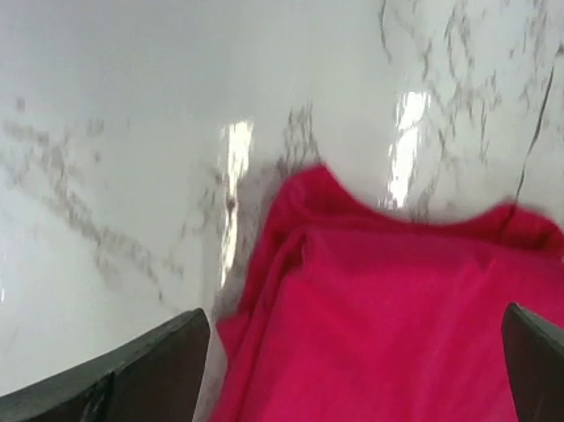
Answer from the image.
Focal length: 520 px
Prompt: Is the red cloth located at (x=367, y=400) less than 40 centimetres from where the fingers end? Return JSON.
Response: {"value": true}

